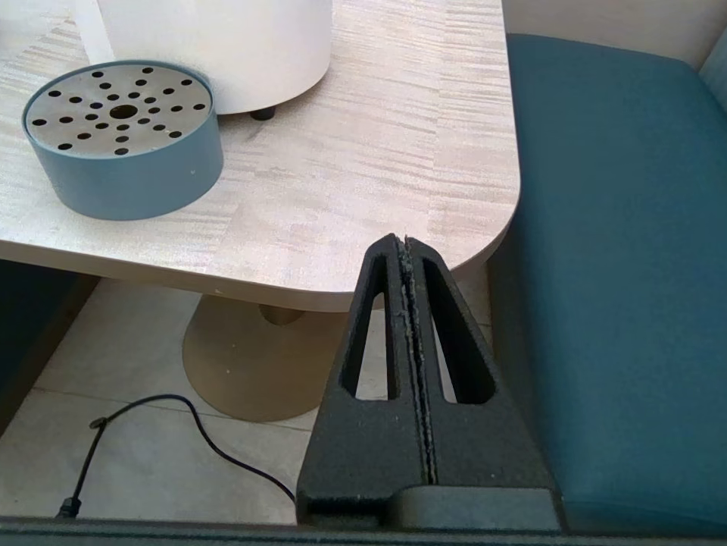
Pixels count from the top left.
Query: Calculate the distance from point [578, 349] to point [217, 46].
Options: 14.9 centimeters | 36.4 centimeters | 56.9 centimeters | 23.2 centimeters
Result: 56.9 centimeters
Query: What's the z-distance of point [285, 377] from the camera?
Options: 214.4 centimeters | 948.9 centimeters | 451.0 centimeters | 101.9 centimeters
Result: 101.9 centimeters
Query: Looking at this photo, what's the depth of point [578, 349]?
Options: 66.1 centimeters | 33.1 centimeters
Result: 66.1 centimeters
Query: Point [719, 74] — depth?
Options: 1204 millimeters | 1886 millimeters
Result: 1204 millimeters
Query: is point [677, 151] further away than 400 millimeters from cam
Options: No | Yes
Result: Yes
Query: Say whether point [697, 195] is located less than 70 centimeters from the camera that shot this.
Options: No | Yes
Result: No
